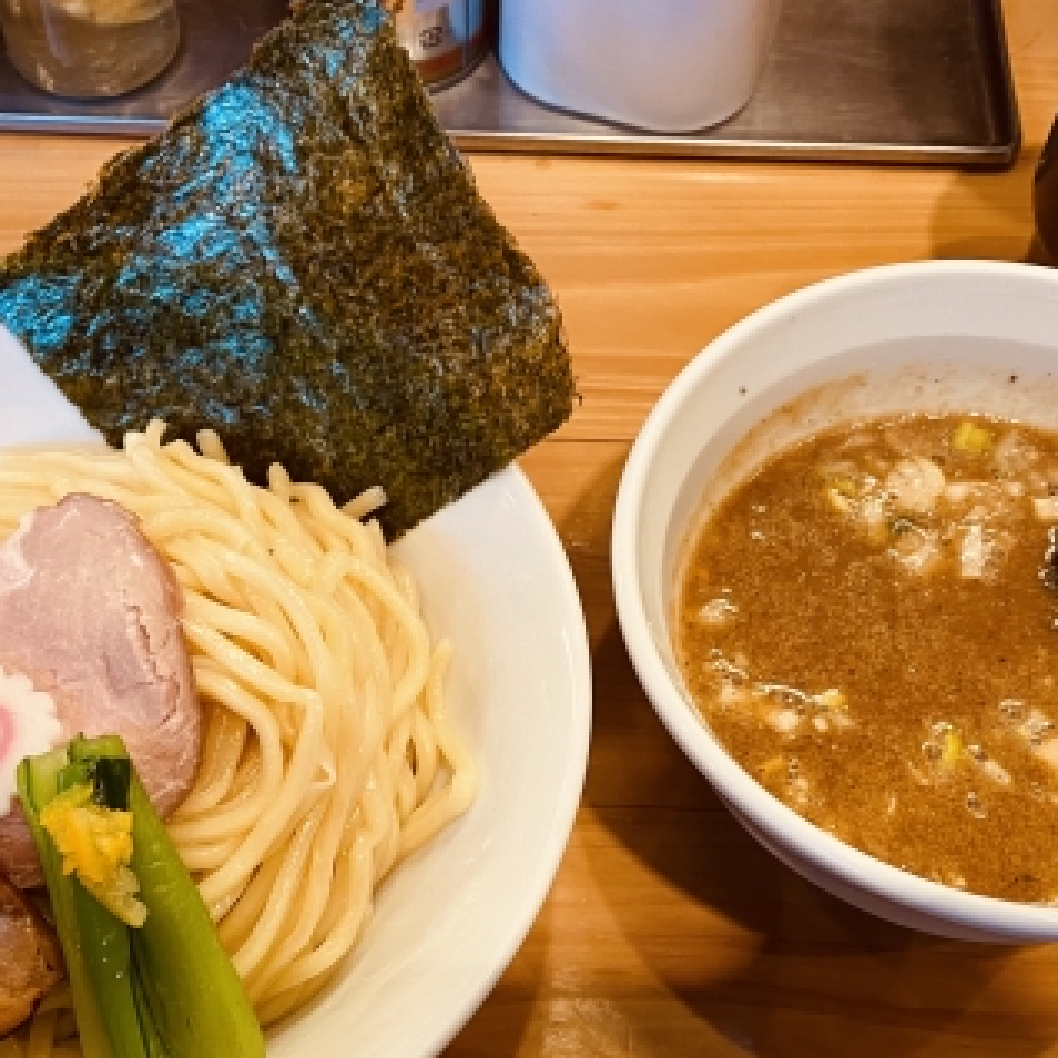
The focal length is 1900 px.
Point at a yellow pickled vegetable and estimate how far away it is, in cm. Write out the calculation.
Location: (94, 850)
Edges: (61, 793), (138, 926)
Apparent span = √((138 - 61)² + (926 - 793)²) = 154 px
Actual span ≈ 2.7 cm
Distance = focal length × actual span / apparent span = 1900 × 2.7 / 154 = 33.3 cm
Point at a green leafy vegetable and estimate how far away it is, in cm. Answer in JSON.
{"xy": [148, 963], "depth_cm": 34.1}
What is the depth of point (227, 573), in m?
0.40
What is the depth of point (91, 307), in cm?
40.9
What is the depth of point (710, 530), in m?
0.41
